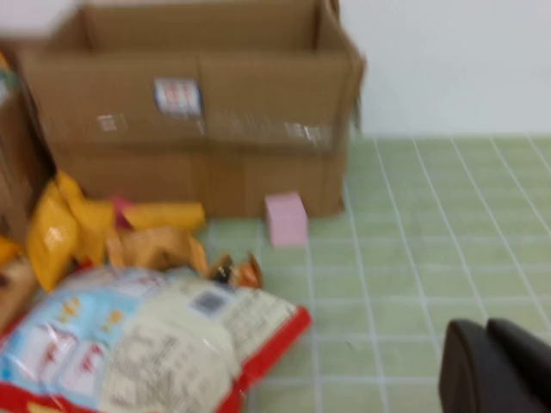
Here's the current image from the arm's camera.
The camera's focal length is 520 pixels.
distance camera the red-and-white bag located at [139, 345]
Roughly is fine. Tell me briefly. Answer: The camera is 35 centimetres from the red-and-white bag located at [139, 345].
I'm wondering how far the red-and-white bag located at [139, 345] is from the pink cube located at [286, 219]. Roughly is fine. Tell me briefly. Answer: Roughly 21 centimetres in a straight line.
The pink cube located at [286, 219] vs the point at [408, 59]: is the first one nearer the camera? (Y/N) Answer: Y
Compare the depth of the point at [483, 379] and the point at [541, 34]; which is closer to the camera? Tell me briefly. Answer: The point at [483, 379] is the nearer one.
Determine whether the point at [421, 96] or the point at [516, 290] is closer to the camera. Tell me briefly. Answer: It's the point at [516, 290].
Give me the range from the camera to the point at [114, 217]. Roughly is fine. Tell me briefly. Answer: 49 centimetres from the camera.
